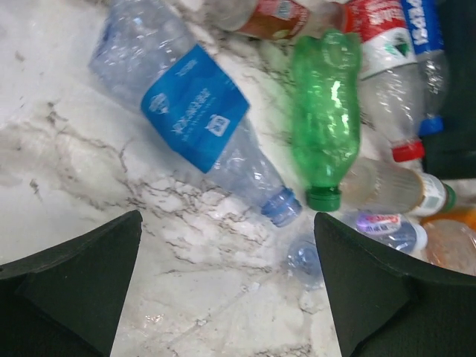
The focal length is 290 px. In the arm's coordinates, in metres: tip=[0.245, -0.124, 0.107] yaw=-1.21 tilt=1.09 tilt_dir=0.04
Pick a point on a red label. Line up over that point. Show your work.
Red label: at (277, 18)
Where the gripper would land: (171, 219)
Gap right in the image ≈ 0.062 m
Gap up in the image ≈ 0.157 m
Image right, in the arm's axes = (cos(yaw), sin(yaw)) = (cos(-1.21), sin(-1.21)) = (0.353, -0.936)
Image up, in the arm's axes = (-sin(yaw), cos(yaw)) = (0.936, 0.353)
Move = gap right × image right + gap up × image up = 0.062 × (0.353, -0.936) + 0.157 × (0.936, 0.353) = (0.169, -0.003) m
New position = tip + move = (0.245, -0.124) + (0.169, -0.003) = (0.414, -0.127) m
Length of the move = √(0.169² + (-0.003)²) = 0.169 m
Lined up to begin with (within 0.02 m)? 0.169 ≥ 0.02, so no
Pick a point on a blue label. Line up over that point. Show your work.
Blue label: at (195, 107)
Where the gripper would land: (171, 219)
Gap right in the image ≈ 0.001 m
Gap up in the image ≈ 0.076 m
Image right, in the arm's axes = (cos(yaw), sin(yaw)) = (cos(-1.21), sin(-1.21)) = (0.353, -0.936)
Image up, in the arm's axes = (-sin(yaw), cos(yaw)) = (0.936, 0.353)
Move = gap right × image right + gap up × image up = 0.001 × (0.353, -0.936) + 0.076 × (0.936, 0.353) = (0.071, 0.026) m
New position = tip + move = (0.245, -0.124) + (0.071, 0.026) = (0.316, -0.098) m
Length of the move = √(0.071² + 0.026²) = 0.076 m
Lined up to begin with (within 0.02 m)? 0.076 ≥ 0.02, so no
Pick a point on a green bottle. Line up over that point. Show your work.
Green bottle: at (326, 63)
Where the gripper would land: (171, 219)
Gap right in the image ≈ 0.105 m
Gap up in the image ≈ 0.128 m
Image right, in the arm's axes = (cos(yaw), sin(yaw)) = (cos(-1.21), sin(-1.21)) = (0.353, -0.936)
Image up, in the arm's axes = (-sin(yaw), cos(yaw)) = (0.936, 0.353)
Move = gap right × image right + gap up × image up = 0.105 × (0.353, -0.936) + 0.128 × (0.936, 0.353) = (0.157, -0.053) m
New position = tip + move = (0.245, -0.124) + (0.157, -0.053) = (0.402, -0.177) m
Length of the move = √(0.157² + (-0.053)²) = 0.166 m
Lined up to begin with (within 0.02 m)? 0.166 ≥ 0.02, so no
